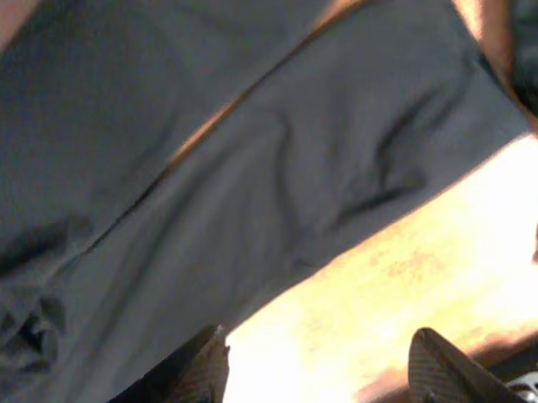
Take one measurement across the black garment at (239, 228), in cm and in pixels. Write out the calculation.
Physical size ~ 13.9 cm
Edge pixels: (190, 153), (281, 291)
Size in the image = sqrt((281 - 190)**2 + (291 - 153)**2) = 165 px
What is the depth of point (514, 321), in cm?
31.4
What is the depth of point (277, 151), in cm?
28.4
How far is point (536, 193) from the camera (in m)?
0.269
